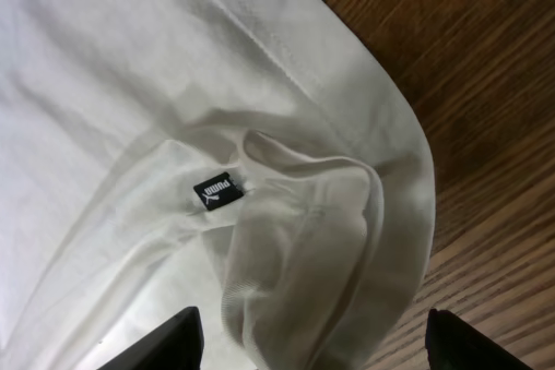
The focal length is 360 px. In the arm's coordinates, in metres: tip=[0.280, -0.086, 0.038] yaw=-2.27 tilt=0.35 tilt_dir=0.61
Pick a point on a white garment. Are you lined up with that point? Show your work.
White garment: at (146, 94)
Going straight down, the gripper lands at: (361, 251)
Error right in the picture ≈ -0.101 m
Error up in the picture ≈ 0.055 m
Picture right, in the arm's axes = (cos(yaw), sin(yaw)) = (cos(-2.27), sin(-2.27)) = (-0.644, -0.765)
Picture up, in the arm's axes = (-sin(yaw), cos(yaw)) = (0.765, -0.644)
Move = error right × picture right + error up × picture up = -0.101 × (-0.644, -0.765) + 0.055 × (0.765, -0.644) = (0.107, 0.042) m
Goal = tip + move = (0.280, -0.086) + (0.107, 0.042) = (0.387, -0.044) m
Length of the move = √(0.107² + 0.042²) = 0.115 m
Lined up (within 0.02 m)? 0.115 ≥ 0.02, so no
